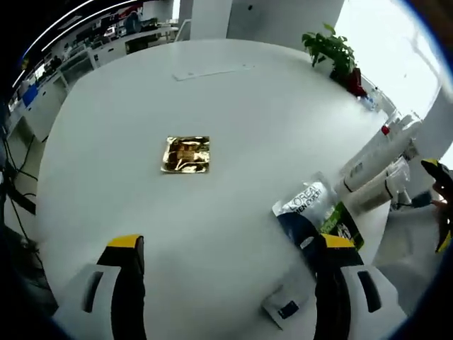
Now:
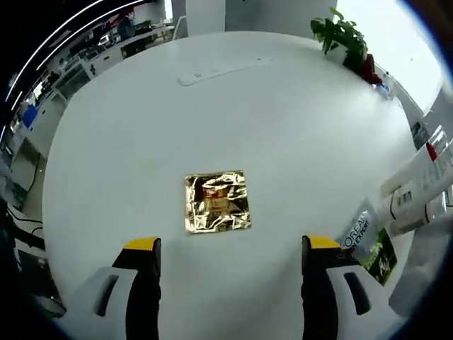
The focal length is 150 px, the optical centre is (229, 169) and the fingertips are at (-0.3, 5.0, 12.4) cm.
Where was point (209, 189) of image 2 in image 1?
[183, 145]
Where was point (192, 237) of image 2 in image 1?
[164, 175]
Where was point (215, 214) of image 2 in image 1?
[184, 161]
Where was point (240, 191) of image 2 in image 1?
[205, 148]
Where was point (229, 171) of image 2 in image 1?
[199, 136]
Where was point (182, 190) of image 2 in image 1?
[163, 146]
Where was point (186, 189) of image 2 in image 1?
[166, 145]
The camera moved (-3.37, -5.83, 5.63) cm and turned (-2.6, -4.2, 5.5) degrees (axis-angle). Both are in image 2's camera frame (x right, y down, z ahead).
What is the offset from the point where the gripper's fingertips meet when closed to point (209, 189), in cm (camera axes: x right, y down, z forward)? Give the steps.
Match in image 1: (183, 145)
Lens distortion: small
Corrected for the turn = (183, 145) rotated by (2.6, 4.2, -5.5) degrees = (192, 142)
Disparity in y = 142 - 189 = -47 px
Pixels from centre = 142 - 169 = -27 px
Depth = (focal length * move down - pixels from centre * move ahead) / disparity = (150 * (-5.83) - (-27) * 5.63) / (-47) = (-874.5 - (-152.01)) / (-47) = -722.49 / (-47) = 15.4 cm
Right of the camera = (x - centre x) * depth / focal length = (209 - 229) * 15.4 / 150 = -2.1 cm
Down from the camera = (y - centre y) * depth / focal length = (189 - 169) * 15.4 / 150 = 2.1 cm
From the fingertips = (right, down, depth) - fingertips = (-2.1, 2.1, 15.4) - (-0.3, 5.0, 12.4) = (-1.8, -2.9, 3.0) cm
If I closed now, would that point be between the fingertips? no
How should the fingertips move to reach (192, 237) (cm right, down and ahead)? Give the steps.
Match in image 1: (164, 175)
Lens distortion: too large to triangulate
Estimated depth: about 13.0 cm
Right of the camera: about -3.6 cm
Down from the camera: about 6.5 cm
From the fingertips = (right, down, depth) - fingertips = (-3.6, 6.5, 13.0) - (-0.3, 5.0, 12.4) = (-3.3, 1.5, 0.6) cm
If I closed now, would that point be between the fingertips? maybe
